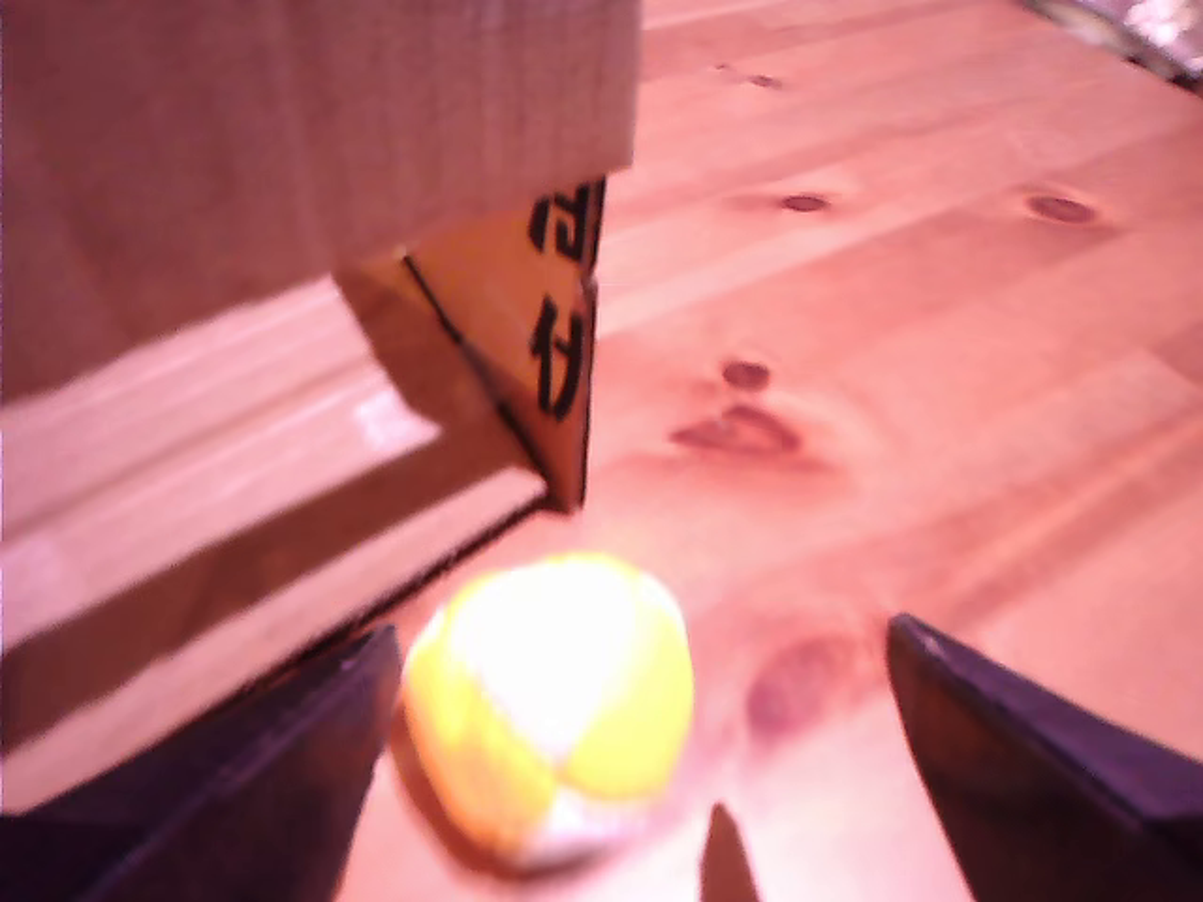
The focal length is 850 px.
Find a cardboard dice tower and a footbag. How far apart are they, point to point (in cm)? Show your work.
Cardboard dice tower: at (284, 282), depth ≈ 12.6 cm
Footbag: at (551, 705), depth ≈ 14.5 cm
Difference in the image plane ≈ 7.8 cm
Depth difference = 14.5 - 12.6 = 1.9 cm
Straight-line distance = sqrt(difference in the image plane^2 + depth difference^2) = sqrt(7.8^2 + 1.9^2) = 8.0 cm
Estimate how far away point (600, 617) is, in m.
0.154
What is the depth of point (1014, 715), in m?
0.094
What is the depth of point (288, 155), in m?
0.115
